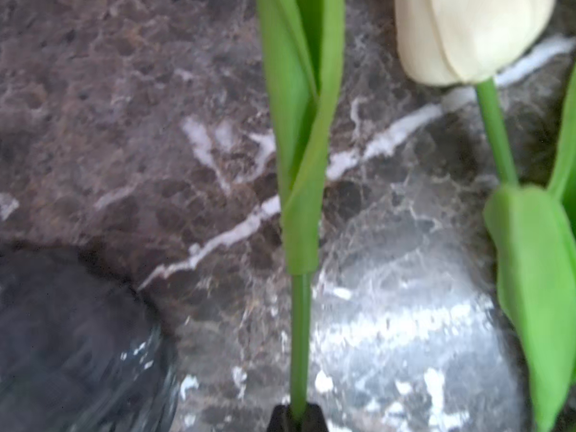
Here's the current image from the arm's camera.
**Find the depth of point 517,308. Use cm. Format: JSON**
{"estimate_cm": 9}

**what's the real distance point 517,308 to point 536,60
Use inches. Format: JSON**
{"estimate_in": 3}

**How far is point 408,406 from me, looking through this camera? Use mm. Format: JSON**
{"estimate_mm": 134}

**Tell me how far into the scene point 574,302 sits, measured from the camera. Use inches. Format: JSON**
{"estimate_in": 4}

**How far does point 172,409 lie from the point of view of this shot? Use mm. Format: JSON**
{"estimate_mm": 146}

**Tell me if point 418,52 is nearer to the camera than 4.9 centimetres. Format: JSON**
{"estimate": false}

